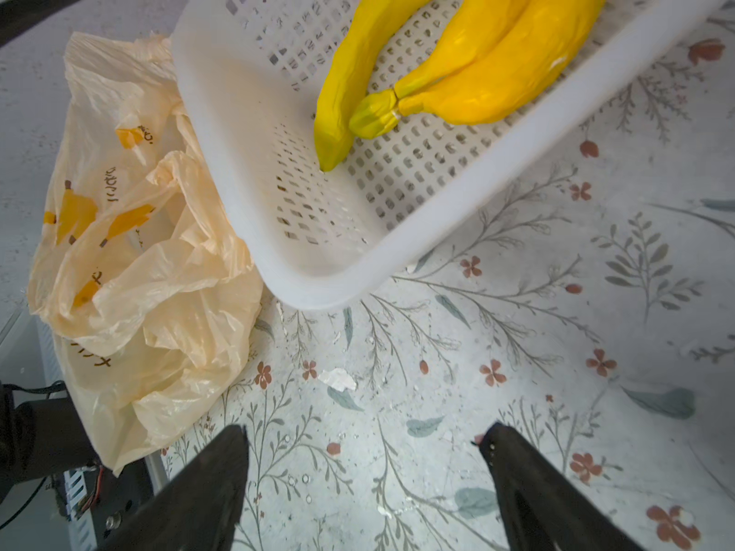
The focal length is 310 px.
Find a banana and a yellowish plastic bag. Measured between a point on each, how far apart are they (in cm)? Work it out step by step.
Banana: at (484, 19), depth ≈ 17.5 cm
Yellowish plastic bag: at (144, 289), depth ≈ 20.3 cm
Gap in the image plane ≈ 25.8 cm
Depth gap = 20.3 - 17.5 = 2.8 cm
Total distance = √(gap in the image plane² + depth gap²) = √(25.8² + 2.8²) = 26.0 cm
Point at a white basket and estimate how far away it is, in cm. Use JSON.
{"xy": [377, 190], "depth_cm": 24.7}
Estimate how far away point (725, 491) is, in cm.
13.6
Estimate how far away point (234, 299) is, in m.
0.25
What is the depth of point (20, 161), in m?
0.40
